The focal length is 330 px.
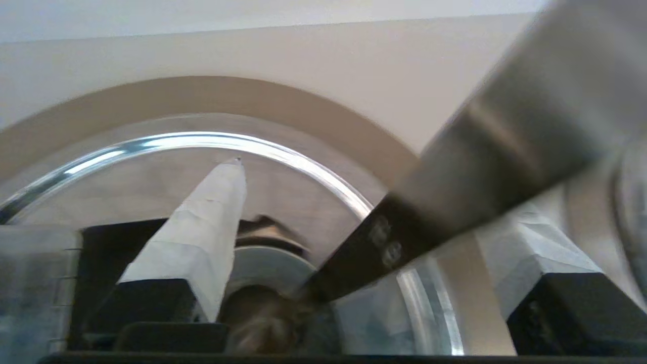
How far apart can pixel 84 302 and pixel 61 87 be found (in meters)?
0.13

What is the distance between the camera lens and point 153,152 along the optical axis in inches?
6.91

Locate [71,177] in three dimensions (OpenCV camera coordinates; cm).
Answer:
(-12.9, -0.4, 16.6)

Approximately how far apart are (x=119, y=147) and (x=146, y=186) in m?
0.03

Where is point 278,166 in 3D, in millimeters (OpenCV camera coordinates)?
(-25, -11, 176)

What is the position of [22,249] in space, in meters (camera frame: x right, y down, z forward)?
(-0.137, 0.029, 0.148)

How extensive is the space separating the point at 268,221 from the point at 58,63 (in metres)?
0.17

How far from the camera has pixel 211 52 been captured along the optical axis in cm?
20.7

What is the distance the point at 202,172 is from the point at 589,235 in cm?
20.6

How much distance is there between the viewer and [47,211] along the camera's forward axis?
0.16m

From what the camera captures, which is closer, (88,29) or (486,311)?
(486,311)

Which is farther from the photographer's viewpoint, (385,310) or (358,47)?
(358,47)

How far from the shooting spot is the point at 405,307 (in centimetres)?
15.1

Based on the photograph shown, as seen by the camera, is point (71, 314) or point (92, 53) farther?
point (92, 53)

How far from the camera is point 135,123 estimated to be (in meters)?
0.18

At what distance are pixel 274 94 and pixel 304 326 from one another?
12.7 centimetres

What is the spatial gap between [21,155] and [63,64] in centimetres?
6.6

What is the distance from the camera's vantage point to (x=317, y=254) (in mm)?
161

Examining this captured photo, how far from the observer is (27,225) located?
0.15m

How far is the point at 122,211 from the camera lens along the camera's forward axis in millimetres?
164

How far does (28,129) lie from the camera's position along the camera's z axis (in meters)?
0.18
